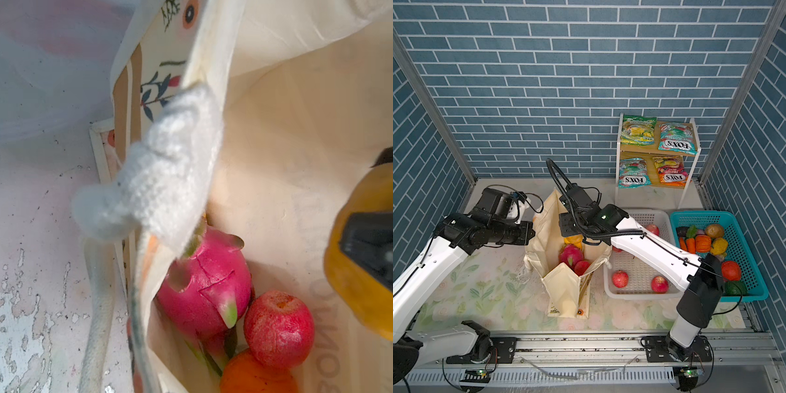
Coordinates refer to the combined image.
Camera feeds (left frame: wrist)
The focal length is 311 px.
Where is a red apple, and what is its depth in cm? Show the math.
Pixel: (279, 330)
Edges: (244, 330), (314, 330)
Apparent size = 314 - 244 = 70 px
Actual size ≈ 5.2 cm
Depth = focal length * actual size / apparent size = 311 * 5.2 / 70 = 23.1 cm
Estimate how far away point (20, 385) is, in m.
0.295
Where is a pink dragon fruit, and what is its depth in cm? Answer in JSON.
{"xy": [203, 286], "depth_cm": 22.6}
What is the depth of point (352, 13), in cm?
13.3
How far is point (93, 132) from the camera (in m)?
0.338
